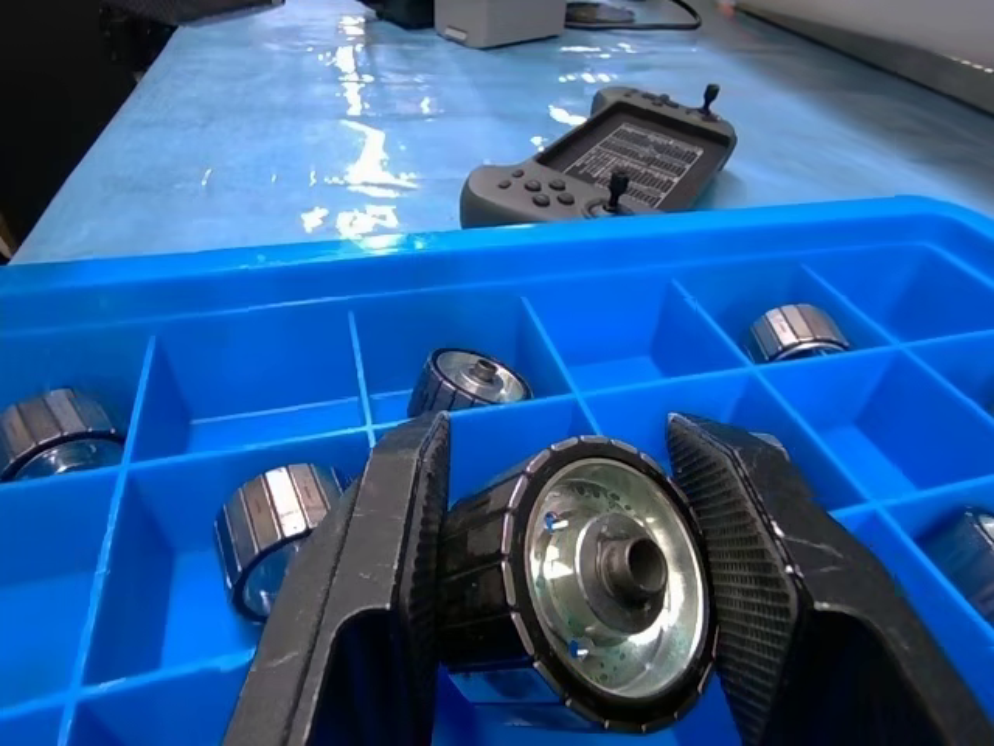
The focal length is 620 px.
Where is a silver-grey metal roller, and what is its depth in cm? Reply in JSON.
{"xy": [460, 379], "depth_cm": 16.1}
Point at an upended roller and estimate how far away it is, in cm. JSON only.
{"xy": [578, 628], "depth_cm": 7.4}
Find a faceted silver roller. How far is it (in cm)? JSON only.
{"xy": [799, 330], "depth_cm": 19.1}
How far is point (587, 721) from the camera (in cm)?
7.0
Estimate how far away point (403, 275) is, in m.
0.17
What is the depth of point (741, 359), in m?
0.18
